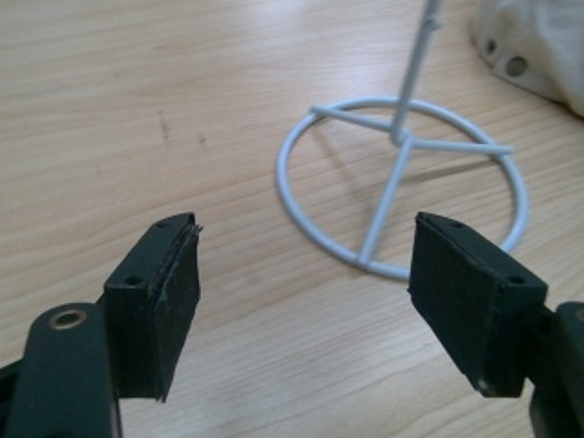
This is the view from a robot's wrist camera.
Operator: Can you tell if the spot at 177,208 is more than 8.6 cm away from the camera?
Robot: Yes.
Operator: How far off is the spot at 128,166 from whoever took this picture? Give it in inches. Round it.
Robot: Somewhere near 9 in.
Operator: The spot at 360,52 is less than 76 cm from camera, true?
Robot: Yes.
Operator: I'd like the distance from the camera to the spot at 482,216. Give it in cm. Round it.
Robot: About 22 cm.
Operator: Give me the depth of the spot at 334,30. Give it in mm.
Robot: I'd say 332 mm.
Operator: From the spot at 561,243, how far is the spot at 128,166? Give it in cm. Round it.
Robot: approx 24 cm
